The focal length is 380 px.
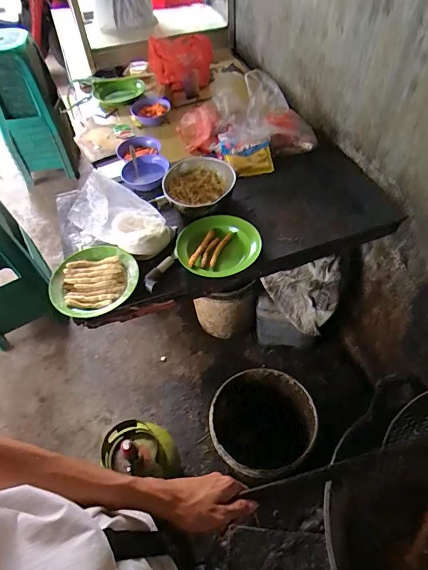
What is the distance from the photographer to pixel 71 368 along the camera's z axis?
166.6cm

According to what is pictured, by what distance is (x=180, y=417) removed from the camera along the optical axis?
1523 mm

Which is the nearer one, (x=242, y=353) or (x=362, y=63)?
(x=362, y=63)

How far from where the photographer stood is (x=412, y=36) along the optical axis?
0.834 m

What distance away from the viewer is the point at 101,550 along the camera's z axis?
320 mm

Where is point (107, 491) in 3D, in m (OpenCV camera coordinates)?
(-0.127, 0.245, 0.449)

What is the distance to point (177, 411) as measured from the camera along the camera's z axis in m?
1.530

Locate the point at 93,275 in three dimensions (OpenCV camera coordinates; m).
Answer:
(-0.305, -0.023, 0.958)

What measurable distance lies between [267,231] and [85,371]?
1085 mm

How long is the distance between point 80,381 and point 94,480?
1282 mm

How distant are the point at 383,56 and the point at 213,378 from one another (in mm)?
1225

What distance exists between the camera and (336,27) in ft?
3.564

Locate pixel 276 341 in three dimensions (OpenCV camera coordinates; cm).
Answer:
(26.2, 23.5, 158.4)

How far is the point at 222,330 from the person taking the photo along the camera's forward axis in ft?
5.391

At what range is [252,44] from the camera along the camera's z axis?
168.7 cm

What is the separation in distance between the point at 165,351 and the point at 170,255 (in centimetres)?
80.7

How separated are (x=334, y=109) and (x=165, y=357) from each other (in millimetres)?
1160

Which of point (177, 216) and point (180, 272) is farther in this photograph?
point (177, 216)

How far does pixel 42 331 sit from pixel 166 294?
1.118 metres

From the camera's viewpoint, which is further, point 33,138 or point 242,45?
point 33,138

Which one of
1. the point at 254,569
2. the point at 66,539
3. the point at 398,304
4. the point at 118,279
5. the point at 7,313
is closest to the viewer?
the point at 66,539

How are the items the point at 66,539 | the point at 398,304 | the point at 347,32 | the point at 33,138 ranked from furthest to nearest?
the point at 33,138, the point at 398,304, the point at 347,32, the point at 66,539

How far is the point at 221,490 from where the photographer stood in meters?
0.507
